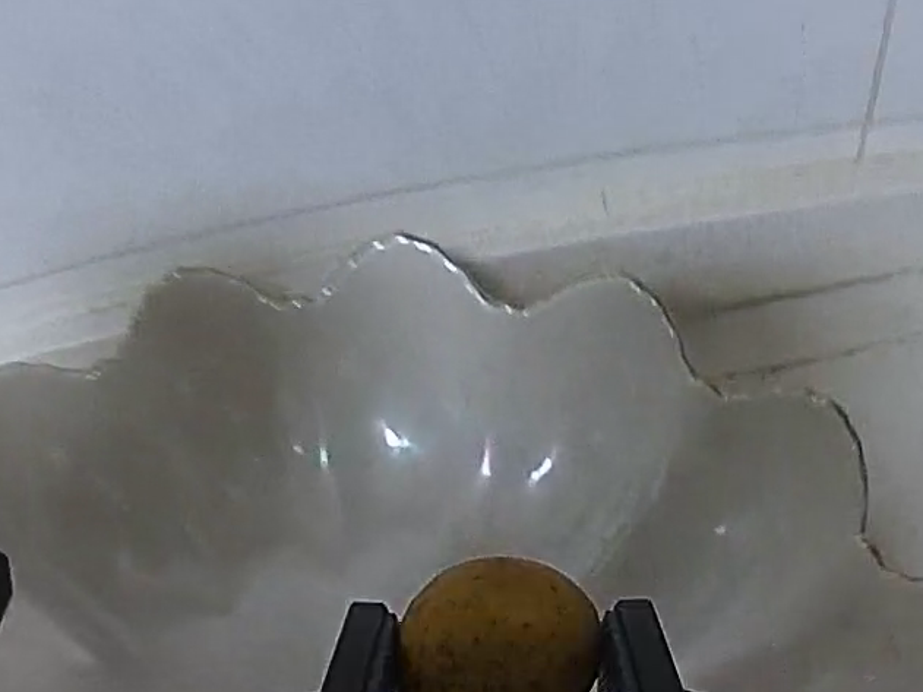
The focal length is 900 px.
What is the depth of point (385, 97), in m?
0.248
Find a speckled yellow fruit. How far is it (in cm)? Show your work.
Position in the image: (500, 651)
Edges: (400, 652), (601, 652)
Apparent span = 601 - 400 = 201 px
Physical span ~ 2.6 cm
Depth = focal length * physical span / apparent span = 900 * 2.6 / 201 = 11.6 cm
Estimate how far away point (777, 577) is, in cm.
20.6
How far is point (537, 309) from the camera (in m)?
0.241
